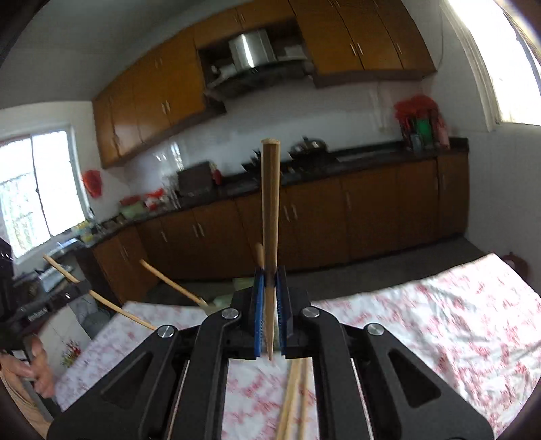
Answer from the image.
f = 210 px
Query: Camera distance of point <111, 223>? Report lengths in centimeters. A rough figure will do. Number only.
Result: 189
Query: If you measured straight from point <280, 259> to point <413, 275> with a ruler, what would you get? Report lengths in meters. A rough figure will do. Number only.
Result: 1.01
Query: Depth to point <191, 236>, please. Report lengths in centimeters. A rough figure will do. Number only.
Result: 165
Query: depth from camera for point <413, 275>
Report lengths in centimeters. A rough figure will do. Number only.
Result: 116
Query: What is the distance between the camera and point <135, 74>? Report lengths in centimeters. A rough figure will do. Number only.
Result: 142
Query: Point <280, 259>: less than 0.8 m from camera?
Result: nope
